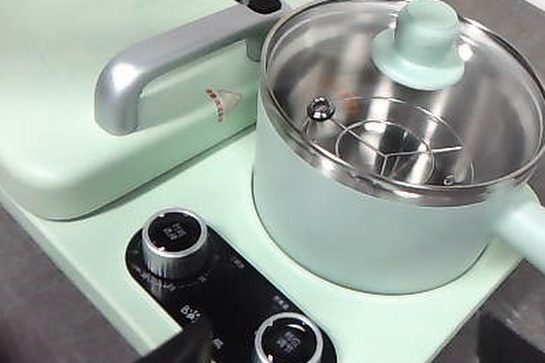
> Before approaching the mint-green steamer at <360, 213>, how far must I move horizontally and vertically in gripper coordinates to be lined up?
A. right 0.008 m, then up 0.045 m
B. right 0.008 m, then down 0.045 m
B.
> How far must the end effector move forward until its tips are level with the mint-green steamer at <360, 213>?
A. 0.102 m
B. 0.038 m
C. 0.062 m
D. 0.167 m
D.
